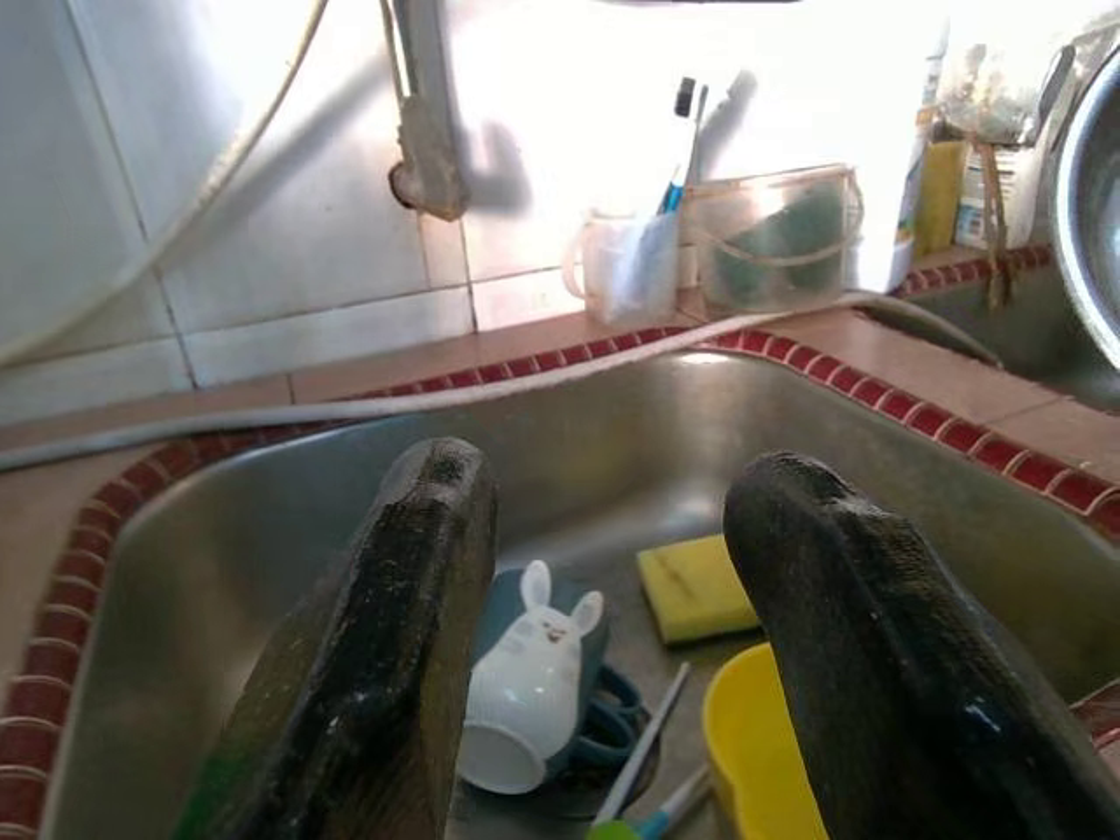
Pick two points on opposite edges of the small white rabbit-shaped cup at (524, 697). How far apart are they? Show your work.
True size ≈ 10.9 cm
Opposite edges: (503, 792), (551, 580)
Apparent size = √((551 - 503)² + (792 - 580)²) = 217 px
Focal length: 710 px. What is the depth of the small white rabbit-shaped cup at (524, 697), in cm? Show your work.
Depth = focal length · true size / apparent size = 710 · 10.9 / 217 = 35.7 cm
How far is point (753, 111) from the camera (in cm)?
55.1
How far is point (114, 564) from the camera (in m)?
0.316
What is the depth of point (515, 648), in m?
0.362
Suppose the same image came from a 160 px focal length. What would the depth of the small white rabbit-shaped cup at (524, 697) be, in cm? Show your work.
Depth = focal length · true size / apparent size = 160 · 10.9 / 217 = 8.0 cm
